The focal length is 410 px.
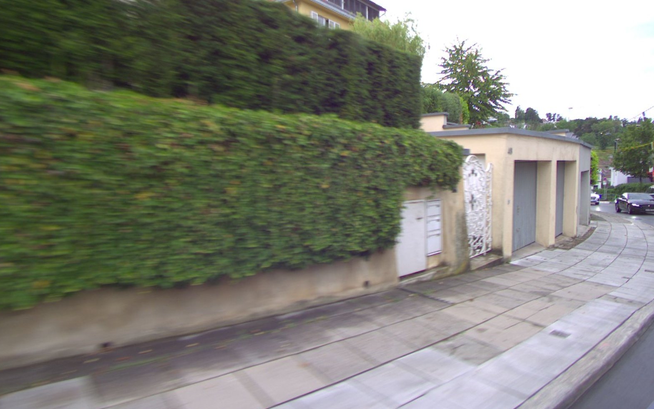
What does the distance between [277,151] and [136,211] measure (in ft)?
4.62

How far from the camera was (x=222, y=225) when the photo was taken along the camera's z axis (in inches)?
152

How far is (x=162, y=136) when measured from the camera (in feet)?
11.3

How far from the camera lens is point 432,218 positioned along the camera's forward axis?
6.35 metres

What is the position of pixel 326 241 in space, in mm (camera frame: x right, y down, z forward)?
(-1, 380, 4506)

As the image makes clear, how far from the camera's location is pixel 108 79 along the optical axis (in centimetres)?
392

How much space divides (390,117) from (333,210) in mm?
2563

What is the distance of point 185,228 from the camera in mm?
3578

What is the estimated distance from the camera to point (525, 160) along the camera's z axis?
31.4 ft

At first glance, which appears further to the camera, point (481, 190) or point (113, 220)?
point (481, 190)

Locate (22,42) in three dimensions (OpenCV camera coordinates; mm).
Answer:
(-2505, -1282, 3442)

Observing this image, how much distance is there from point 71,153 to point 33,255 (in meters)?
0.73

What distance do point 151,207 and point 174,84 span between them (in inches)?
56.9

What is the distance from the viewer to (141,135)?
11.0 ft

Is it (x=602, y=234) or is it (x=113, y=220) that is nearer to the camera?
(x=113, y=220)

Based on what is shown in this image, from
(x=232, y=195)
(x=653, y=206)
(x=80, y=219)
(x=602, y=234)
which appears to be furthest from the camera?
(x=653, y=206)

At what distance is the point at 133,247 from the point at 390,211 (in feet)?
9.73

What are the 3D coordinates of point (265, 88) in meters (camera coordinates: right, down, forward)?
(-0.74, -1.34, 4.95)

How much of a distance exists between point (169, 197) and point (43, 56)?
1634mm

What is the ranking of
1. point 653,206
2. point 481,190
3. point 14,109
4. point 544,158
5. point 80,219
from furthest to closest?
point 653,206, point 544,158, point 481,190, point 80,219, point 14,109

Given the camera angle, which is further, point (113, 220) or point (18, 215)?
point (113, 220)

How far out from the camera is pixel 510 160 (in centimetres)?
792

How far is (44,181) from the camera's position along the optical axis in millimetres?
2986
